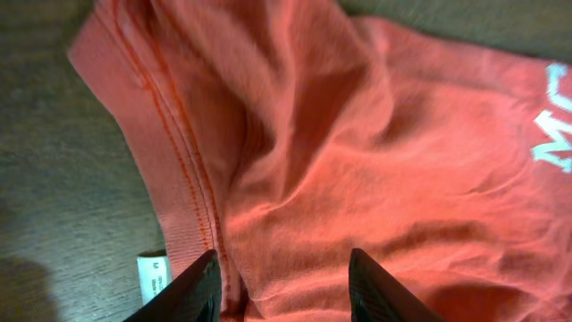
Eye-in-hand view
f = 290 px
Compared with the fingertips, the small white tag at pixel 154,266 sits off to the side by 53mm left.
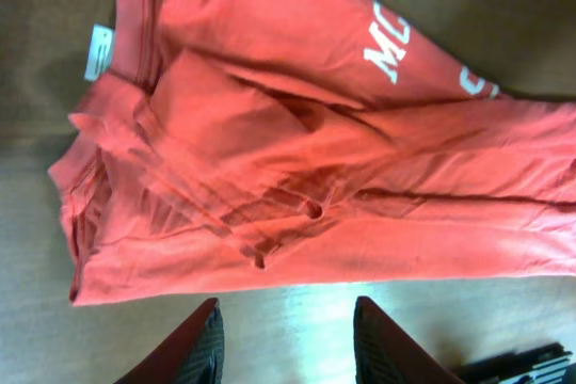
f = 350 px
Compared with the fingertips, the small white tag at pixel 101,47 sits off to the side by 118mm left.
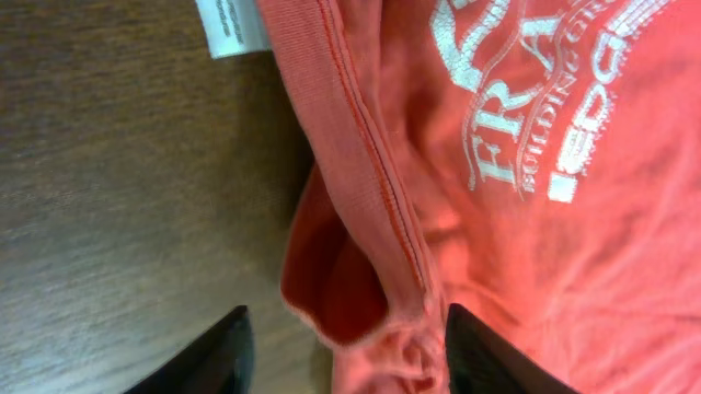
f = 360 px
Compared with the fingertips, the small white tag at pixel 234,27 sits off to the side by 31mm left.
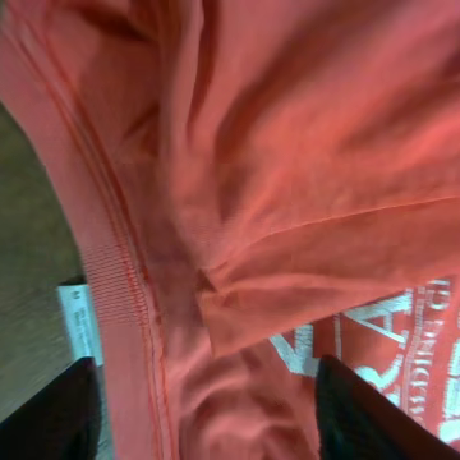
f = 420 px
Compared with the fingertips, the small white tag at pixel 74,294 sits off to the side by 51mm left.
